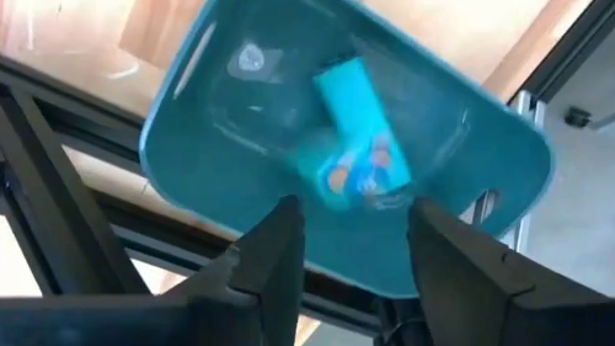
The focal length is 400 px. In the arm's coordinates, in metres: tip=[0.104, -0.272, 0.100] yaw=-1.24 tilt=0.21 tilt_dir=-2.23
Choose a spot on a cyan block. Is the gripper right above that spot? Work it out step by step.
Cyan block: at (353, 121)
Spot straight below the gripper: (321, 90)
Offset right in the image ≈ 0.014 m
Offset up in the image ≈ -0.013 m
Image right, in the arm's axes = (cos(yaw), sin(yaw)) = (cos(-1.24), sin(-1.24)) = (0.325, -0.946)
Image up, in the arm's axes = (-sin(yaw), cos(yaw)) = (0.946, 0.325)
Move = offset right × image right + offset up × image up = 0.014 × (0.325, -0.946) + (-0.013) × (0.946, 0.325) = (-0.008, -0.017) m
Target = tip + move = (0.104, -0.272) + (-0.008, -0.017) = (0.096, -0.289) m
Length of the move = √((-0.008)² + (-0.017)²) = 0.019 m
Lined up (within 0.02 m)? 0.019 < 0.02, so yes
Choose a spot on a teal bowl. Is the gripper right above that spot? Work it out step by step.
Teal bowl: at (231, 79)
Spot straight below the gripper: (321, 90)
Offset right in the image ≈ -0.041 m
Offset up in the image ≈ 0.003 m
Image right, in the arm's axes = (cos(yaw), sin(yaw)) = (cos(-1.24), sin(-1.24)) = (0.325, -0.946)
Image up, in the arm's axes = (-sin(yaw), cos(yaw)) = (0.946, 0.325)
Move = offset right × image right + offset up × image up = -0.041 × (0.325, -0.946) + 0.003 × (0.946, 0.325) = (-0.010, 0.040) m
Target = tip + move = (0.104, -0.272) + (-0.010, 0.040) = (0.094, -0.232) m
Length of the move = √((-0.010)² + 0.040²) = 0.041 m
Lined up (within 0.02 m)? 0.041 ≥ 0.02, so no
